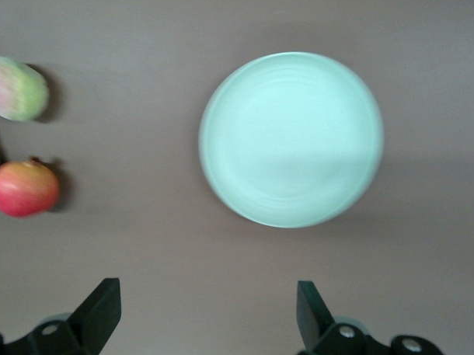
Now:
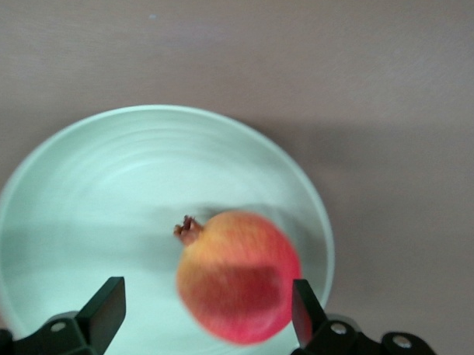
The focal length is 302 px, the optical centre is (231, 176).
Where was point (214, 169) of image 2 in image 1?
[309, 89]
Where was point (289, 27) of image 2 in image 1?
[349, 10]
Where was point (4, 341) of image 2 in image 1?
on the gripper
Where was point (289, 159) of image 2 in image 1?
[351, 79]
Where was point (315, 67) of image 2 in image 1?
[363, 30]
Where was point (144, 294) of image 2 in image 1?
[269, 165]
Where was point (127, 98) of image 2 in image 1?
[263, 53]
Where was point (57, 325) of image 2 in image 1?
on the gripper
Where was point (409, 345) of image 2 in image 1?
on the gripper
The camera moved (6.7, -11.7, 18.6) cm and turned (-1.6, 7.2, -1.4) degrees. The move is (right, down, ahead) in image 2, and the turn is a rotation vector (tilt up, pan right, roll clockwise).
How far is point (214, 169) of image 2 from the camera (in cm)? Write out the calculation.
Same point in image 1: (309, 89)
Lens distortion: small
Corrected for the turn = (309, 89) rotated by (1.6, -7.2, 1.4) degrees = (272, 83)
Shift in y = 83 - 169 = -86 px
Pixels from centre = 83 - 176 = -93 px
Depth = (focal length * move down - pixels from centre * move ahead) / shift = (302 * (-11.7) - (-93) * 18.6) / (-86) = (-3533.4 - (-1729.8)) / (-86) = -1803.6 / (-86) = 21.0 cm
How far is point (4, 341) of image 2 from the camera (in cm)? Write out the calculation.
Same point in image 1: it moves with the camera, so can't triangulate
Estimated depth ≈ 9.9 cm
